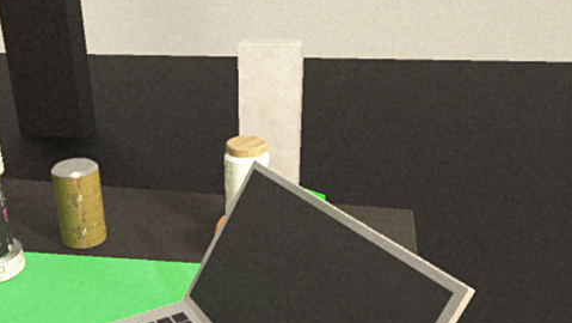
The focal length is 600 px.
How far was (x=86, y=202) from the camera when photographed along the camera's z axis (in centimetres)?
81.3

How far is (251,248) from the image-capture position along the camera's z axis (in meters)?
0.653

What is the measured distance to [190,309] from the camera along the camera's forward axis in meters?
0.692

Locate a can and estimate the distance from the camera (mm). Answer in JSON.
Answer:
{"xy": [79, 203], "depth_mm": 808}

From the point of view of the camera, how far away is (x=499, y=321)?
176.4 cm

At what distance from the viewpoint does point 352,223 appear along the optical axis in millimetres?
565

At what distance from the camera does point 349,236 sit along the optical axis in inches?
22.11
